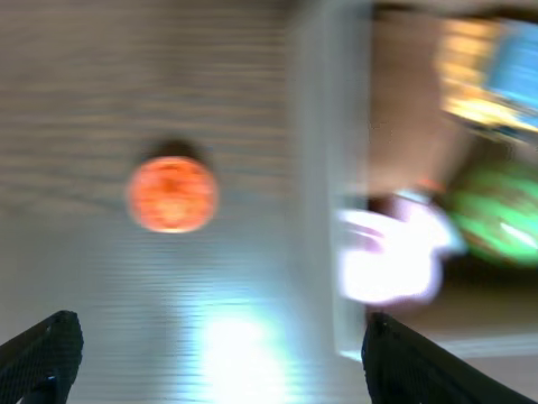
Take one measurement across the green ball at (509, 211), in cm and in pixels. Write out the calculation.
Real span: about 6.5 cm
Edges: (509, 162), (509, 263)
Span in pixels = 263 - 162 = 101 px
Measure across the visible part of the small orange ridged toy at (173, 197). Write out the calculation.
Real span: about 5.1 cm
Edges: (173, 156), (173, 232)
Span in pixels = 232 - 156 = 76 px
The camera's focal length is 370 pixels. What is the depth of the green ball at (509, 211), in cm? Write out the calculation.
Distance = focal length * real span / span in pixels = 370 * 6.5 / 101 = 23.8 cm
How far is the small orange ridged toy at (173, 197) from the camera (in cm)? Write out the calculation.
Distance = focal length * real span / span in pixels = 370 * 5.1 / 76 = 24.8 cm
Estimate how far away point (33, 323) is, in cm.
28.1
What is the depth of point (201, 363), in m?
0.29
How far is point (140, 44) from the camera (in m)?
0.25
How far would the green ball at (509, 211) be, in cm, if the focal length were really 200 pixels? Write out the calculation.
Distance = focal length * real span / span in pixels = 200 * 6.5 / 101 = 12.9 cm
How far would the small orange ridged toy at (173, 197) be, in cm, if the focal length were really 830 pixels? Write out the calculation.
Distance = focal length * real span / span in pixels = 830 * 5.1 / 76 = 55.7 cm
